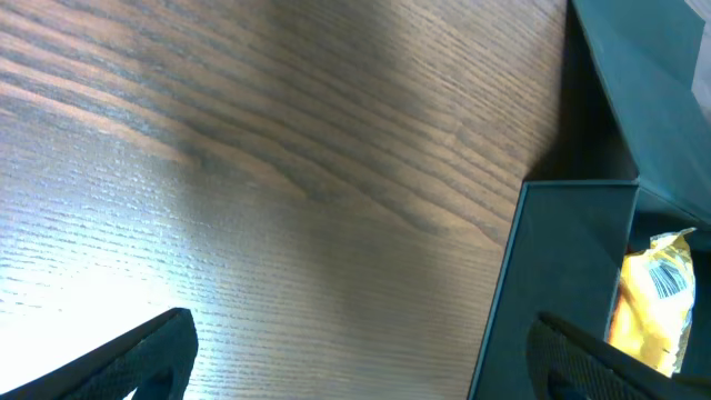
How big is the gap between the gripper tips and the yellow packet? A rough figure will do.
22 cm
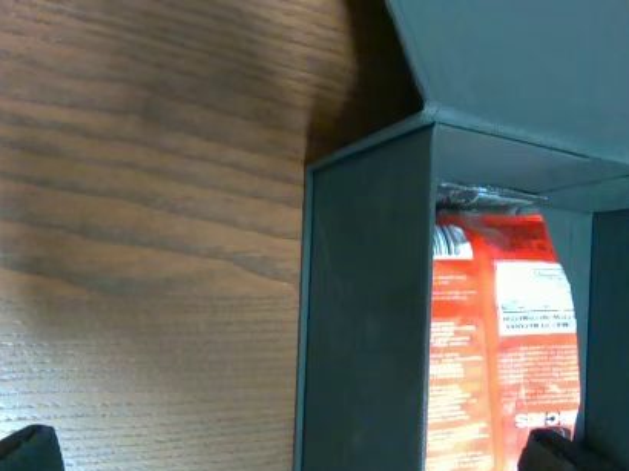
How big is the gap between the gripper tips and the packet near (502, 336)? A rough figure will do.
14 cm
